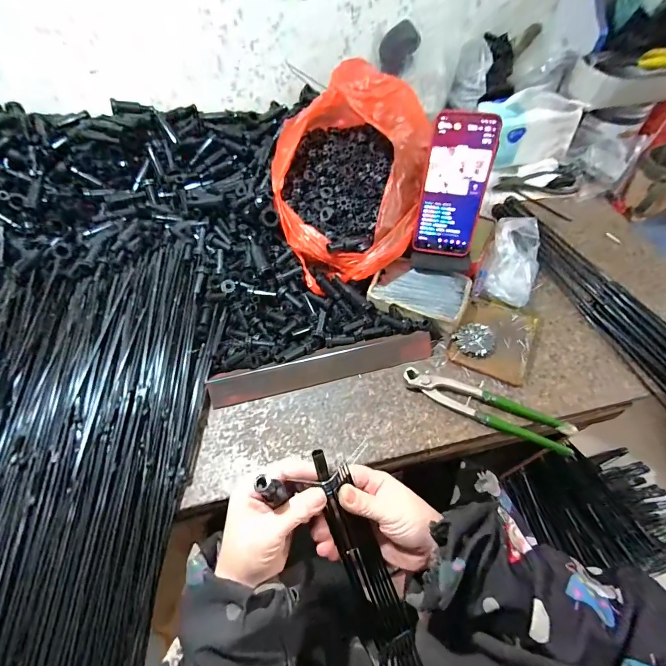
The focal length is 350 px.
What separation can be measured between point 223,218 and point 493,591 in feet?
1.807

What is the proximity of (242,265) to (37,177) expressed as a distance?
38.0 cm

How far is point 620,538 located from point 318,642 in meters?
1.003

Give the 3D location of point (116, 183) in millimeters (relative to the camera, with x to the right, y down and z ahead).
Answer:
(-374, -258, 621)

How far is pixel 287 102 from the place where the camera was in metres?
0.693

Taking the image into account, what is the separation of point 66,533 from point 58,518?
1.9 centimetres

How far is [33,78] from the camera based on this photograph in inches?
22.70

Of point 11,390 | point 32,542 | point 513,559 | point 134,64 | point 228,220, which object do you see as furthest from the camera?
point 134,64

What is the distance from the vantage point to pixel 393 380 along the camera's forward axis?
0.456 m

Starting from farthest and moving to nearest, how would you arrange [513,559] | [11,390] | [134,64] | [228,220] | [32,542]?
1. [134,64]
2. [228,220]
3. [11,390]
4. [32,542]
5. [513,559]

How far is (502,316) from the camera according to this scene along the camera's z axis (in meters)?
0.503

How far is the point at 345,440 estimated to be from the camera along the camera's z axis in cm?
41.4

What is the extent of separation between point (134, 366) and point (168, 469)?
0.133 metres

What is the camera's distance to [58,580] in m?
0.338

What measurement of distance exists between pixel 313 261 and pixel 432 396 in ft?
0.803

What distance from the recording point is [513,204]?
2.040 ft

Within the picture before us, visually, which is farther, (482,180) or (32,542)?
(482,180)

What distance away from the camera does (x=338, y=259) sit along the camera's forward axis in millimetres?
479

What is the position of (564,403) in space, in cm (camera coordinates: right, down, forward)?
(28.4, 8.6, 43.2)

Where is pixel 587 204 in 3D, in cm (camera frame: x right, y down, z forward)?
(46.7, -23.5, 65.7)

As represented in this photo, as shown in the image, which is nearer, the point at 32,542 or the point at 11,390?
the point at 32,542

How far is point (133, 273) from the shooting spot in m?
0.503

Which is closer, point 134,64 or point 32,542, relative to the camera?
point 32,542
